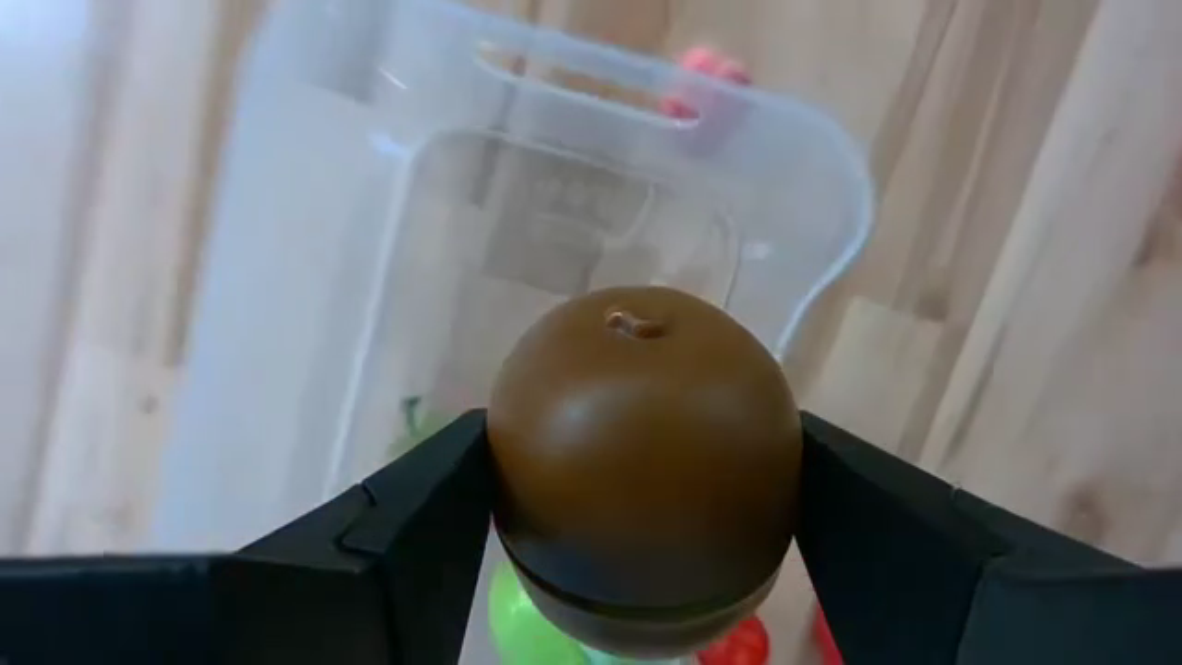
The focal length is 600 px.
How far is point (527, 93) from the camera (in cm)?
20.5
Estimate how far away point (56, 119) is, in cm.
21.2
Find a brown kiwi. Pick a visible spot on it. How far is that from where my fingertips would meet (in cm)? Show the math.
Where the fingertips would meet: pixel (651, 444), depth ≈ 11.0 cm
Brown kiwi: pixel (647, 418), depth ≈ 8.2 cm
Forward = object depth - fingertip depth = 8.2 - 11.0 = -2.8 cm
Right of the fingertips ≈ -0.3 cm
Down from the fingertips ≈ -0.8 cm
Straight-line distance = √(forward² + right² + down²) = √((-2.8)² + (-0.3)² + (-0.8)²) = 2.9 cm
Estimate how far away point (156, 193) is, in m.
0.21
